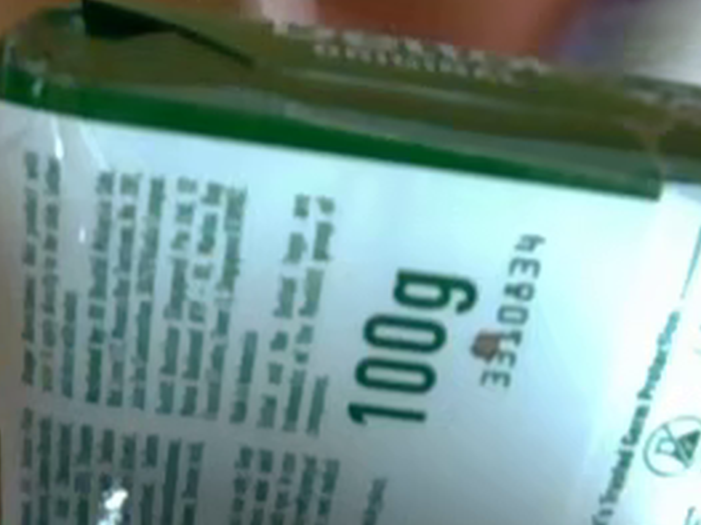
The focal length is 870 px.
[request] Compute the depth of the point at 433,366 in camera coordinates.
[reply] ~53 millimetres.
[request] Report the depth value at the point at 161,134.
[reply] ~48 millimetres.
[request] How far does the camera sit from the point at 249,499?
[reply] ~57 millimetres.
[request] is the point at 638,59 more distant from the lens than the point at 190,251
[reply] Yes.
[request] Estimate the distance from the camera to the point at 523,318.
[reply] ~52 millimetres.
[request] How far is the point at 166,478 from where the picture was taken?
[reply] ~56 millimetres.
